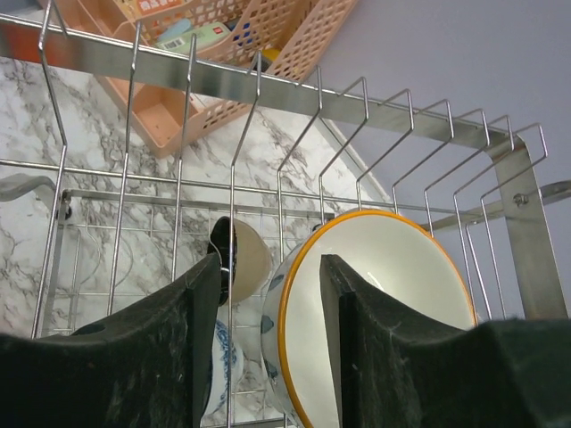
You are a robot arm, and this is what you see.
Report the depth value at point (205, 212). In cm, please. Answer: 53.7 centimetres.
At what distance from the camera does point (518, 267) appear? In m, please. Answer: 0.263 metres.
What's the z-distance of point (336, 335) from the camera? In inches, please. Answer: 4.0 inches.
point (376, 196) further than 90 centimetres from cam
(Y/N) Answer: N.
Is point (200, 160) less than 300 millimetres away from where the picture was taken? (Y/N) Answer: N.
